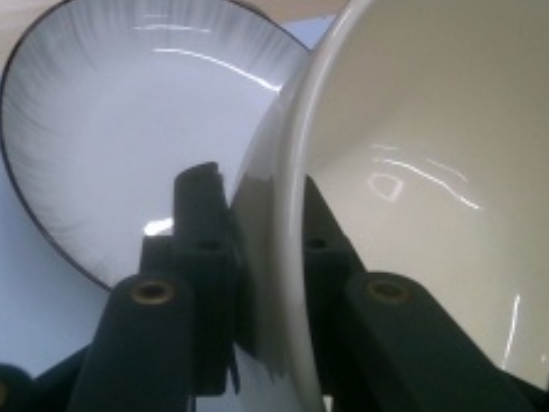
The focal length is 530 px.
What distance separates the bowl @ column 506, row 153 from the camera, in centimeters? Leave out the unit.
13.1
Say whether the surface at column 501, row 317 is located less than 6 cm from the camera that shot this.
nope
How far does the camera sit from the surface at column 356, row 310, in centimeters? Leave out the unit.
6.5
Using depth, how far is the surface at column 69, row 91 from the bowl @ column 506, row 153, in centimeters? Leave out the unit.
18.6
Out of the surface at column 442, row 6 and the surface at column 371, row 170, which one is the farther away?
surface at column 371, row 170
